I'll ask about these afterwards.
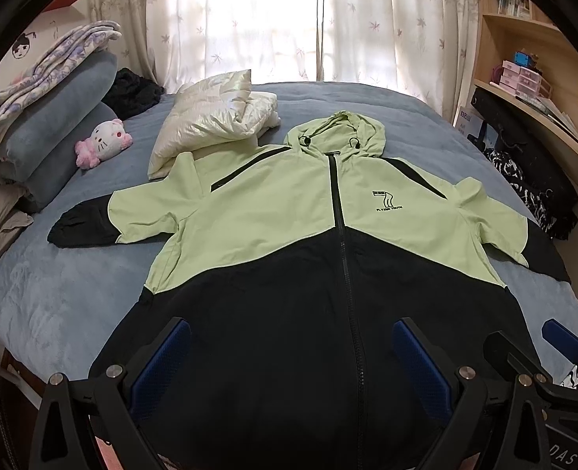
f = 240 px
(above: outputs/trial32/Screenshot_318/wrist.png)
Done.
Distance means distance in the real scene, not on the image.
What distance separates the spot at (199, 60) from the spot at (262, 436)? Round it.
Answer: Best guess: 1.60 m.
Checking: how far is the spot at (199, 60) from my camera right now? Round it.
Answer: That's 1.08 m.
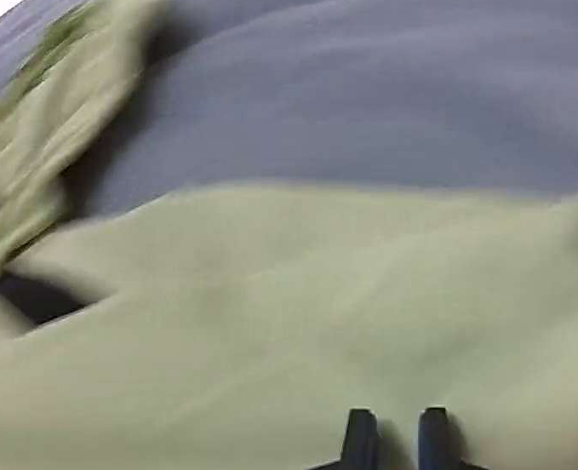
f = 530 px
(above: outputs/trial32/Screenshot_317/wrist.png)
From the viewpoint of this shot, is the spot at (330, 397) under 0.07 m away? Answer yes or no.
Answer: no
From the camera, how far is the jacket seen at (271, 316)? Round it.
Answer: 0.14 m or so.
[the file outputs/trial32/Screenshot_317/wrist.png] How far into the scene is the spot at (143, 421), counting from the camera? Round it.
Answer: I'd say 0.13 m.
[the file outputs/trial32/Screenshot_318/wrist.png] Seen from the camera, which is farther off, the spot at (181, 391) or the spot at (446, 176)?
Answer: My answer is the spot at (446, 176).
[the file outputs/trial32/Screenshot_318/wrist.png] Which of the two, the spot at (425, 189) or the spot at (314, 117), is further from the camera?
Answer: The more distant is the spot at (314, 117).
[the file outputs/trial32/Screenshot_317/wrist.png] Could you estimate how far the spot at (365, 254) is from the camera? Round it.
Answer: I'd say 0.14 m.
